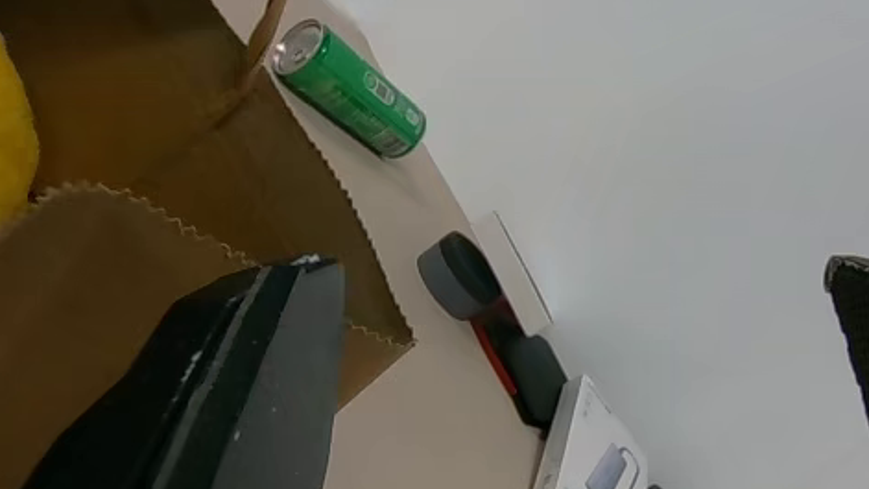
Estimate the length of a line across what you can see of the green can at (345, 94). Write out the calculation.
True size ≈ 5.6 cm
Endpoints: (328, 117), (369, 65)
Size in pixels = √((369 - 328)² + (117 - 65)²) = 66 px
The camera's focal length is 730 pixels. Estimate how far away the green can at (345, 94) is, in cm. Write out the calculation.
Depth = focal length × true size / size in pixels = 730 × 5.6 / 66 = 61.9 cm
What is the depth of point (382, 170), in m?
0.689
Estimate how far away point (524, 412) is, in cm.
58.6
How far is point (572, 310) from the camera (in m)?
0.746
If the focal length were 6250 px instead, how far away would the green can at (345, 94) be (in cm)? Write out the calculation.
Depth = focal length × true size / size in pixels = 6250 × 5.6 / 66 = 530.3 cm
